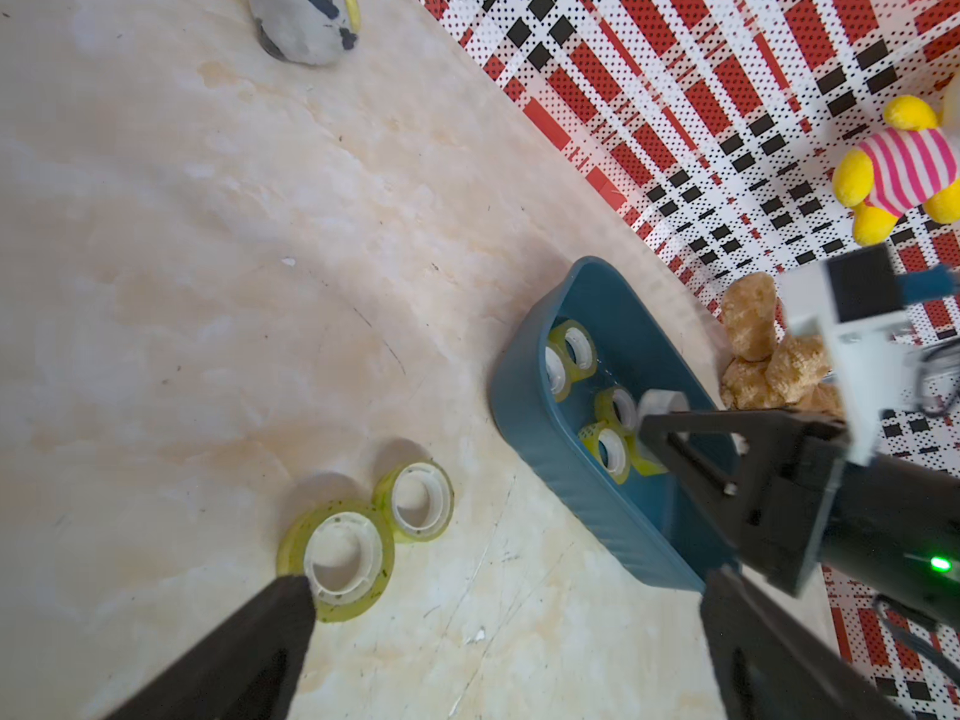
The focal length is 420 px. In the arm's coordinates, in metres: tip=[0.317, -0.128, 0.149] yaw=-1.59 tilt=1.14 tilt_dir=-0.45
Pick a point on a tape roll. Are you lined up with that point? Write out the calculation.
Tape roll: pixel (337, 545)
Where the gripper would land if lowered vertically: (308, 600)
Gap right in the picture ≈ 0.015 m
Gap up in the picture ≈ 0.022 m
Picture right, in the arm's axes = (cos(yaw), sin(yaw)) = (cos(-1.59), sin(-1.59)) = (-0.019, -1.000)
Picture up, in the arm's axes = (-sin(yaw), cos(yaw)) = (1.000, -0.019)
Move = gap right × picture right + gap up × picture up = 0.015 × (-0.019, -1.000) + 0.022 × (1.000, -0.019) = (0.022, -0.015) m
Goal = tip + move = (0.317, -0.128) + (0.022, -0.015) = (0.339, -0.143) m
Distance to move = √(0.022² + (-0.015)²) = 0.027 m
Lined up (within 0.02 m)? 0.027 ≥ 0.02, so no
